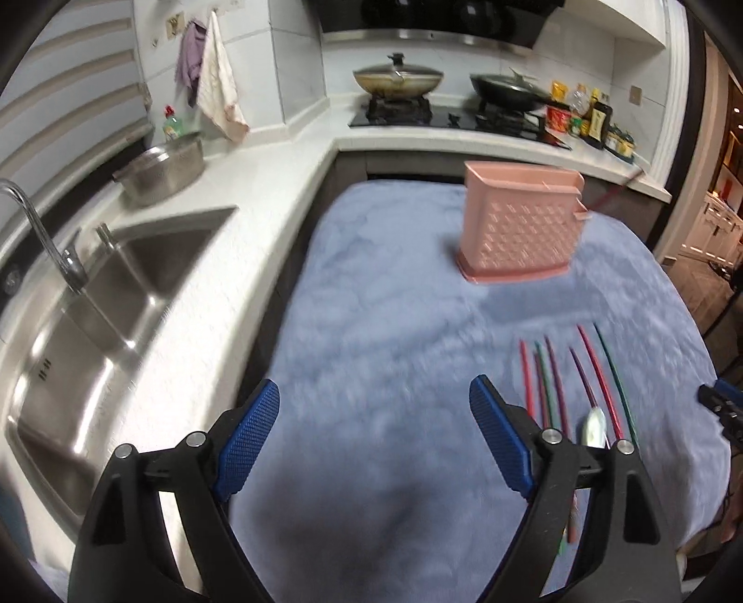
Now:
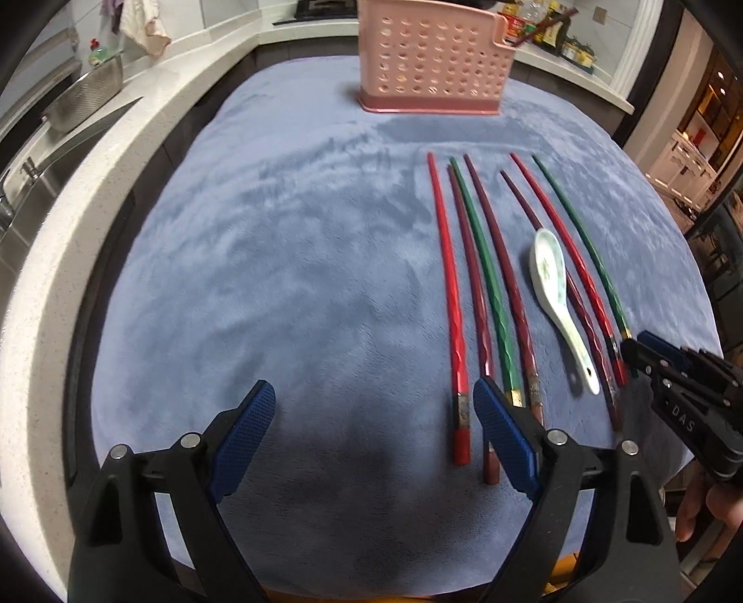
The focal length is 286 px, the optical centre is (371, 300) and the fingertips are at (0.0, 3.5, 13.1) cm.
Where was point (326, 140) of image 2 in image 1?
[443, 323]
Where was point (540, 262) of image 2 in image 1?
[589, 431]
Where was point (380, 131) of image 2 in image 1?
[482, 310]
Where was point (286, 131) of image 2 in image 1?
[403, 301]
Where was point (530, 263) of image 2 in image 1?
[582, 433]
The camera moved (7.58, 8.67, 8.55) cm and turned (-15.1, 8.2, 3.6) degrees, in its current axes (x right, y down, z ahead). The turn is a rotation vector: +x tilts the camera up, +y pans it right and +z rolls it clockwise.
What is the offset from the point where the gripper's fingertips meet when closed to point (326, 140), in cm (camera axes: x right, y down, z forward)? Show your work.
Same point in image 1: (443, 323)
Lens distortion: too large to triangulate
Depth ≈ 24.1 cm
Right of the camera ≈ -4.4 cm
Down from the camera ≈ -15.3 cm
From the fingertips = (right, down, depth) − fingertips = (-4.4, -15.3, 24.1) − (0.0, 3.5, 13.1) = (-4.4, -18.8, 11.0) cm
If I closed now, would that point be between the fingertips? no
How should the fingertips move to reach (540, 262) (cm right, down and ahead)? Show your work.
Same point in image 1: (589, 431)
Lens distortion: too large to triangulate
Depth ≈ 17.2 cm
Right of the camera ≈ 11.6 cm
Down from the camera ≈ -2.7 cm
From the fingertips = (right, down, depth) − fingertips = (11.6, -2.7, 17.2) − (0.0, 3.5, 13.1) = (11.6, -6.2, 4.1) cm
If I closed now, would that point be between the fingertips? no
